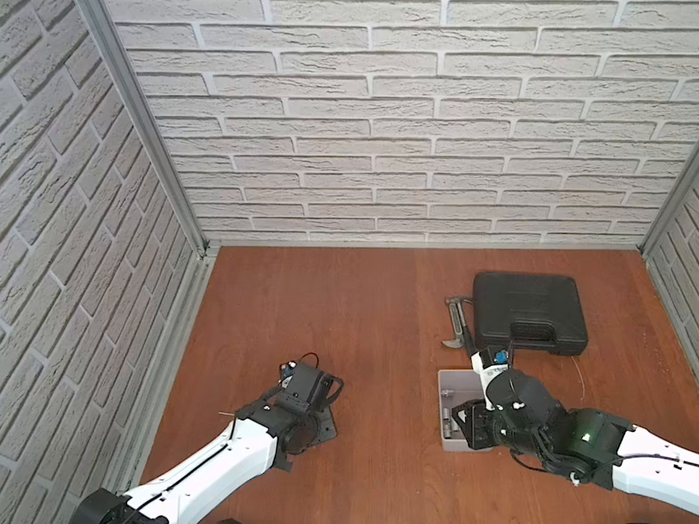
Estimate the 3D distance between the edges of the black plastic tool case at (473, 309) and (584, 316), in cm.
24.1
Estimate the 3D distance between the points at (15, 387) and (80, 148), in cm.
40.2
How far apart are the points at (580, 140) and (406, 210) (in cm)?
43.2
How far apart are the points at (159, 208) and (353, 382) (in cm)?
60.2
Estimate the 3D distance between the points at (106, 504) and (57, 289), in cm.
46.3
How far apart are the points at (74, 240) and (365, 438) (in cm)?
61.6
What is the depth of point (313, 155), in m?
1.069
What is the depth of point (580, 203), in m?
1.164
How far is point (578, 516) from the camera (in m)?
0.822
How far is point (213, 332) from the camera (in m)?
1.066
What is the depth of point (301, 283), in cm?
115.8
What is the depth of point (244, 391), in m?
0.967
